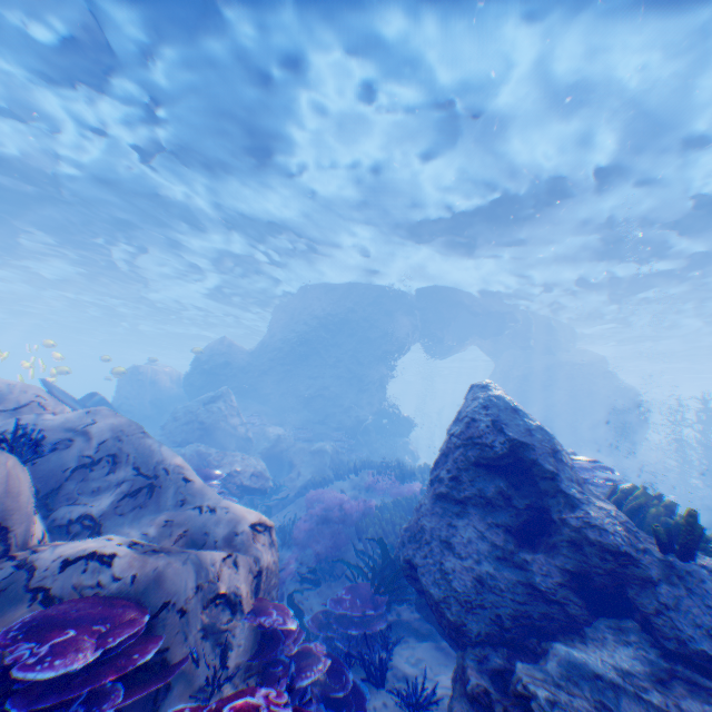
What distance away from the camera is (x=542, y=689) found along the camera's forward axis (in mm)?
3121

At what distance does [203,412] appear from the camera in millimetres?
15641

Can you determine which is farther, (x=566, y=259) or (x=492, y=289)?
(x=492, y=289)

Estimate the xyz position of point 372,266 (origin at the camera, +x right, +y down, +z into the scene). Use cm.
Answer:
(93, -515, 2048)

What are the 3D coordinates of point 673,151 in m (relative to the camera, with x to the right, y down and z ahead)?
(9.77, -6.28, 10.95)

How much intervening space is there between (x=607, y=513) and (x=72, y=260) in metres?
29.4

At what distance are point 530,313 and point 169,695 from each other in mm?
27461

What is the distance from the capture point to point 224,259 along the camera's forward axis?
21.1 meters

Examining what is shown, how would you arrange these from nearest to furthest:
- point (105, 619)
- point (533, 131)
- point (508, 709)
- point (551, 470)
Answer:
point (105, 619) → point (508, 709) → point (551, 470) → point (533, 131)

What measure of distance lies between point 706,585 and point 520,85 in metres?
10.9

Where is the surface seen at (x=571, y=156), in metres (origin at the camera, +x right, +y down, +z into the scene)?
(6.90, -6.40, 11.41)

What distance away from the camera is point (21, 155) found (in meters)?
13.3

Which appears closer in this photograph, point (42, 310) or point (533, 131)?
point (533, 131)

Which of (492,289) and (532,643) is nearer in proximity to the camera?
(532,643)

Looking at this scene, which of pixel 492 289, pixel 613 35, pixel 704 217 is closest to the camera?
pixel 613 35

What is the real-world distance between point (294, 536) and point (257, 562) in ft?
25.4

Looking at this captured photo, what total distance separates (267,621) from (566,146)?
14.0 m

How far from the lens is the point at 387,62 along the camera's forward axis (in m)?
8.90

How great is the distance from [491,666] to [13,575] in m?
4.90

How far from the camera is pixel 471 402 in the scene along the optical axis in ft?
21.2

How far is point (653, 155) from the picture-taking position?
1113cm

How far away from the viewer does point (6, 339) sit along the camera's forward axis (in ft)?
187

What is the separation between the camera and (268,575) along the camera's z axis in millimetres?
5078
